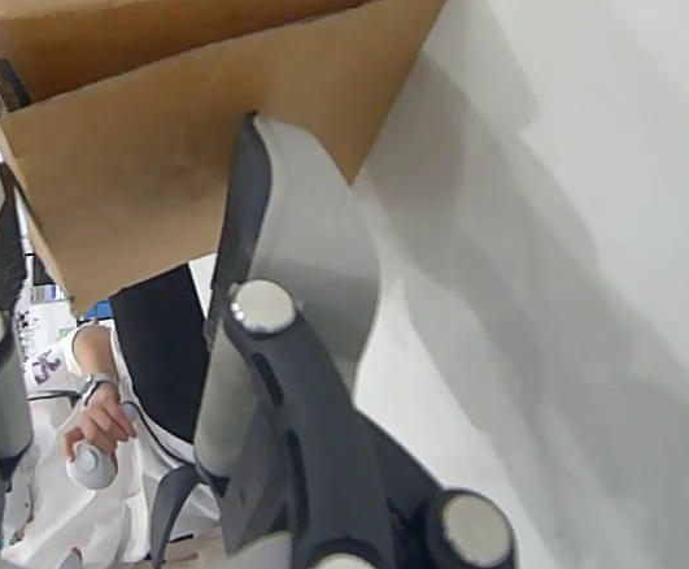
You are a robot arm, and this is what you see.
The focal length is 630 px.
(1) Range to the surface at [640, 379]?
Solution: 8.7 centimetres
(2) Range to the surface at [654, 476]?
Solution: 8.9 centimetres
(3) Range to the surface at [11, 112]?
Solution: 8.5 centimetres
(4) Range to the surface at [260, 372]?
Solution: 8.3 centimetres
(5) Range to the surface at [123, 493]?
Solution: 95.1 centimetres
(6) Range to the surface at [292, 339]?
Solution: 8.4 centimetres
